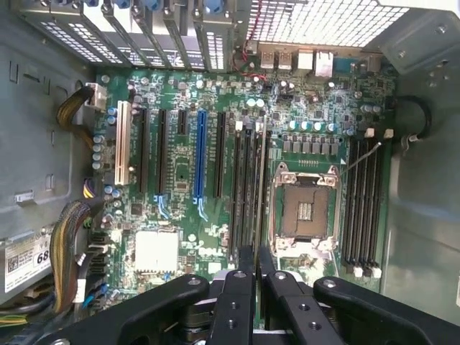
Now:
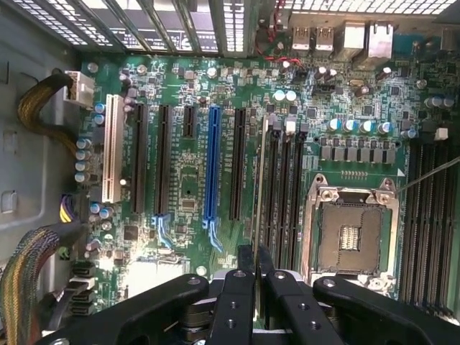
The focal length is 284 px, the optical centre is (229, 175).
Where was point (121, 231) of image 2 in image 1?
[129, 208]
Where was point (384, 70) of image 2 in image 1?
[329, 84]
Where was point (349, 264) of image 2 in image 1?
[305, 230]
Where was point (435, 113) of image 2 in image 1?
[368, 116]
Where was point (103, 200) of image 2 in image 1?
[116, 183]
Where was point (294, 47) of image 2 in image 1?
[262, 66]
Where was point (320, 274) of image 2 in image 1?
[283, 239]
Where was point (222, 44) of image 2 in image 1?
[207, 62]
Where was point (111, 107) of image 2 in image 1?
[122, 111]
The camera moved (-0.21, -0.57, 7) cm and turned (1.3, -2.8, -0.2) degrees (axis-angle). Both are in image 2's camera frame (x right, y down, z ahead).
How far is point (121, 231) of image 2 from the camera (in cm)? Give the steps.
Same point in image 1: (129, 208)
Lens distortion: small
Corrected for the turn = (129, 208) rotated by (-1.3, 2.8, 0.2) degrees = (144, 214)
Shift in x = 144 - 121 = 23 px
Pixels from centre = 144 - 229 = -85 px
Depth = (focal length * move right - pixels from centre * move ahead) / shift = (284 * (-0.21) - (-85) * 7) / 23 = (-59.64 - (-595)) / 23 = 535.36 / 23 = 23.3 cm
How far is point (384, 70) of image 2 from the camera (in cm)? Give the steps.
Same point in image 1: (329, 84)
Lens distortion: small
Corrected for the turn = (329, 84) rotated by (-1.3, 2.8, 0.2) degrees = (344, 90)
Shift in x = 344 - 384 = -40 px
Pixels from centre = 344 - 229 = 115 px
Depth = (focal length * move right - pixels from centre * move ahead) / shift = (284 * (-0.21) - 115 * 7) / (-40) = (-59.64 - 805) / (-40) = -864.64 / (-40) = 21.6 cm
